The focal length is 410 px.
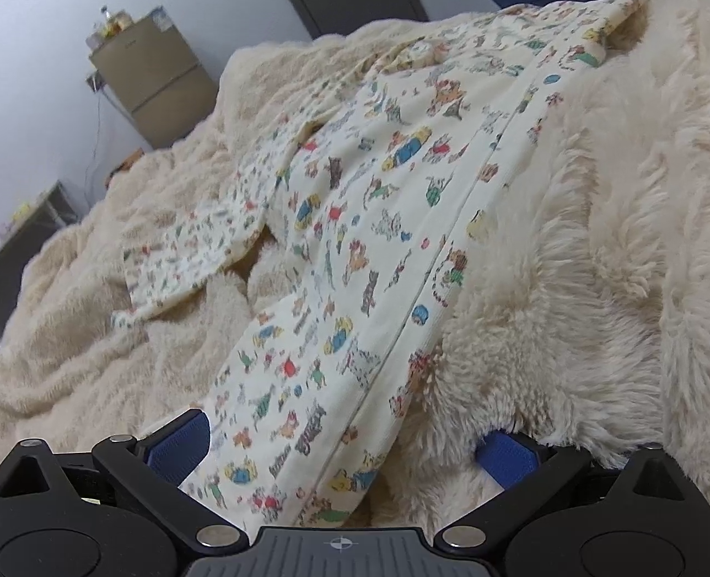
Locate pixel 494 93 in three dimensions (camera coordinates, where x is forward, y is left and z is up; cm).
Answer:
(18.6, -7.1, 10.0)

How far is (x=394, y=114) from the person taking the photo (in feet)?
0.81

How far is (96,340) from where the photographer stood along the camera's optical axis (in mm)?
570

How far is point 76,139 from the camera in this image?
1.71 meters

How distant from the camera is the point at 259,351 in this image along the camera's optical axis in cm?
32.2

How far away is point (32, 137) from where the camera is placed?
5.143 ft

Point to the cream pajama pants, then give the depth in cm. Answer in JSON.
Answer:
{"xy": [388, 235], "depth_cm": 20.6}

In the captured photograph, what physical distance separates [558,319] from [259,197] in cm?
40.2

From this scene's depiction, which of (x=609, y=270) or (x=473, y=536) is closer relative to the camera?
(x=473, y=536)

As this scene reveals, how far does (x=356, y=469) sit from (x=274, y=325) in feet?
0.61

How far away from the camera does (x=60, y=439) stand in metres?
0.43

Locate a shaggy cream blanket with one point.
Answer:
(686, 268)

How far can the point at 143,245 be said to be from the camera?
637 millimetres

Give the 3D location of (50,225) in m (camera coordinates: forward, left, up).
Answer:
(1.560, 1.420, 0.325)

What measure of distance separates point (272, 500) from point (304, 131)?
0.35 m

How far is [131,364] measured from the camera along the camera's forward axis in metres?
0.47

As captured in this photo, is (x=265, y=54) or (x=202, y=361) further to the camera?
(x=265, y=54)

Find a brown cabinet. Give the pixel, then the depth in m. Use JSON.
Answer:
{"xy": [151, 75], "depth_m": 1.469}

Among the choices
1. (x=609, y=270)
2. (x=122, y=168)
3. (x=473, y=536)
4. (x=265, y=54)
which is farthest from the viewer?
(x=122, y=168)

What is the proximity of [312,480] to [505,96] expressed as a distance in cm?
19.4
